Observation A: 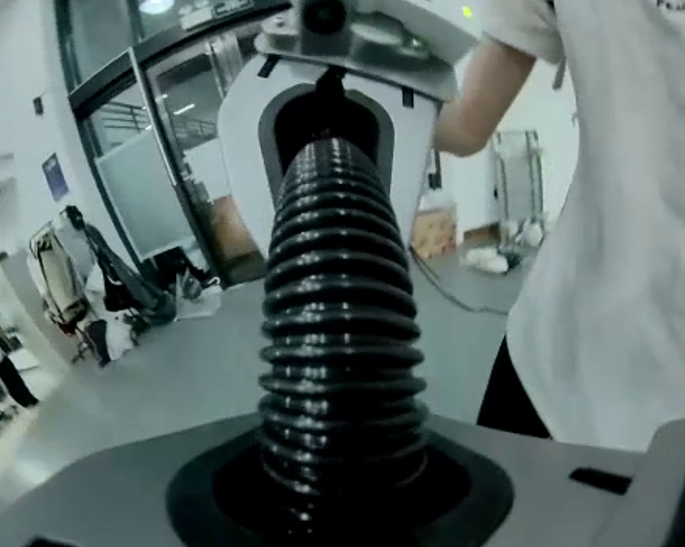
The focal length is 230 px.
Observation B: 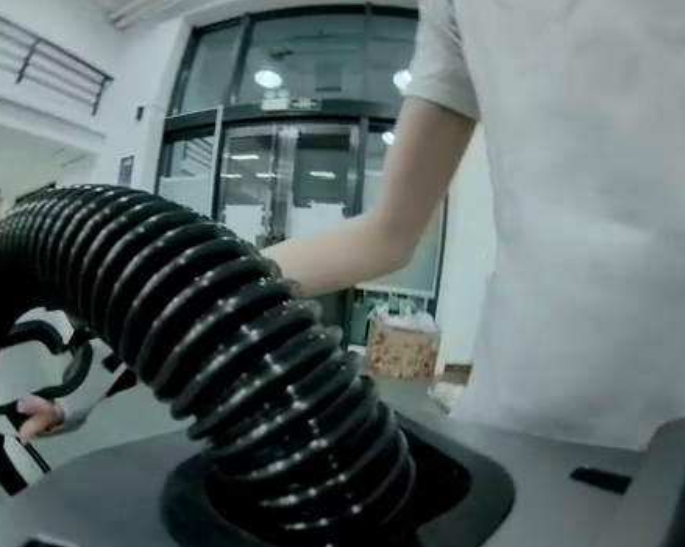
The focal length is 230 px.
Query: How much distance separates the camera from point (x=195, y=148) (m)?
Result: 2.53 metres
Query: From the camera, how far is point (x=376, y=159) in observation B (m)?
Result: 2.37 metres
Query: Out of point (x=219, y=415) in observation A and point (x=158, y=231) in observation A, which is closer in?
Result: point (x=219, y=415) in observation A
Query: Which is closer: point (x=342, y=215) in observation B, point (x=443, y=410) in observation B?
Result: point (x=443, y=410) in observation B
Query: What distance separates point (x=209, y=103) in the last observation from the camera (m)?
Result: 2.49 metres
